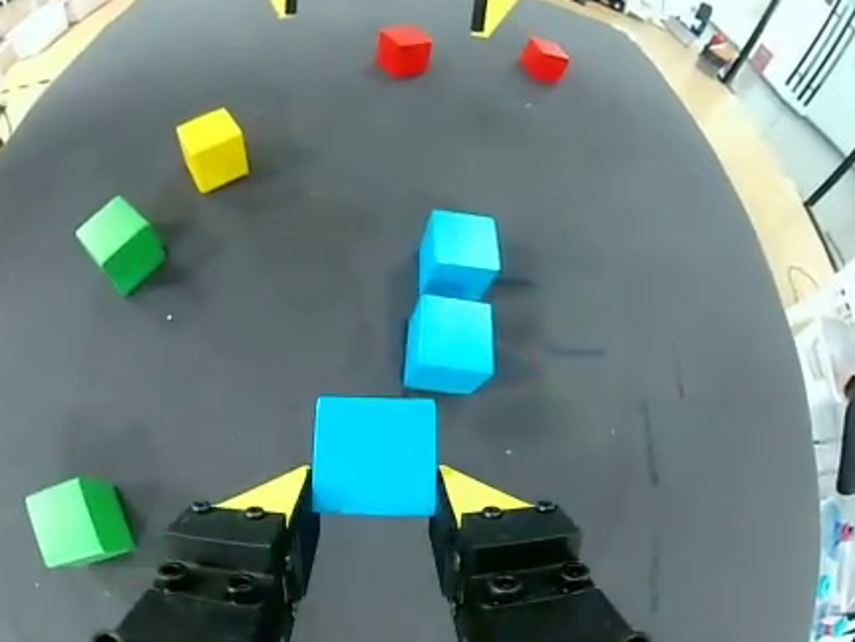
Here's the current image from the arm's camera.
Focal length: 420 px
width across the blue cube at x=372, y=468 (millimeters): 30
farther from lens, the yellow cube at x=209, y=140 or the red cube at x=404, y=46: red cube
lens-to-green cube at x=78, y=513 distance (millimeters): 107
